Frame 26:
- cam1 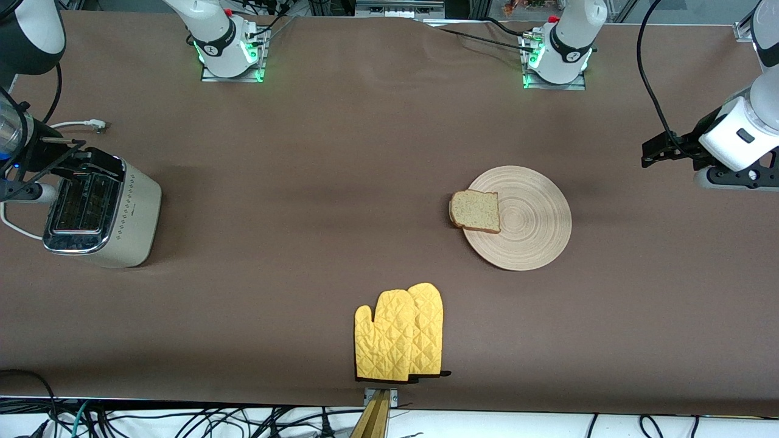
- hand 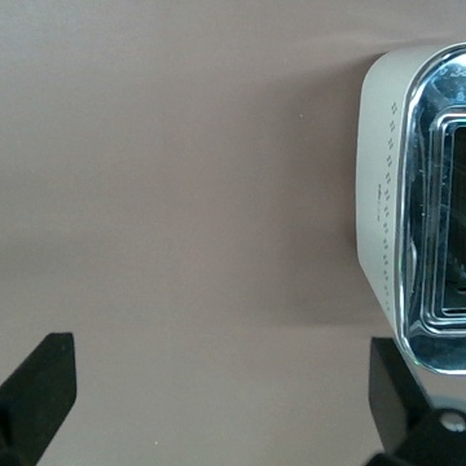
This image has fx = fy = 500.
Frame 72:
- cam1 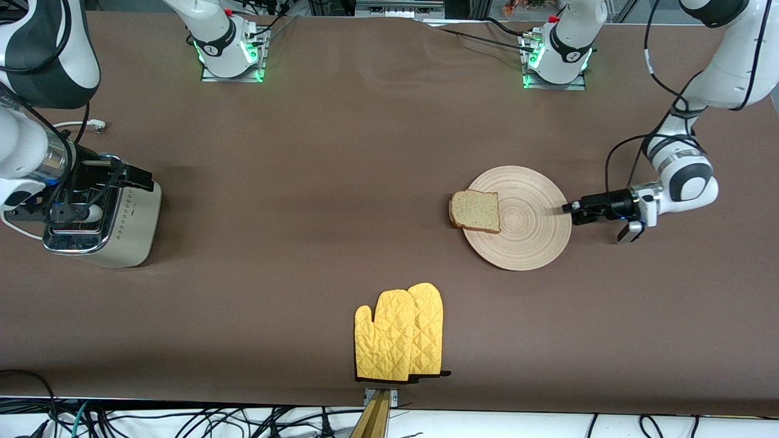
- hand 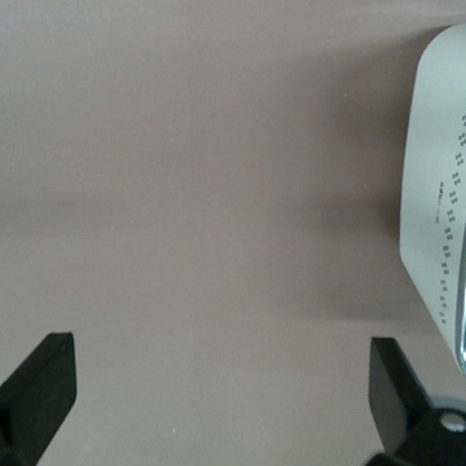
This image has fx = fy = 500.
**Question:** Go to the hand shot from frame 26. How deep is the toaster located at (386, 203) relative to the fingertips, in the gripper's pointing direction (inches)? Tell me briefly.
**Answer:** Around 8.6 inches to go.

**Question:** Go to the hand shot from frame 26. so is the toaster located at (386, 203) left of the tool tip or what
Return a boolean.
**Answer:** False

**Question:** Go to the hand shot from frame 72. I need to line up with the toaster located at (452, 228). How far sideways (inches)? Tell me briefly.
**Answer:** About 5.6 inches right.

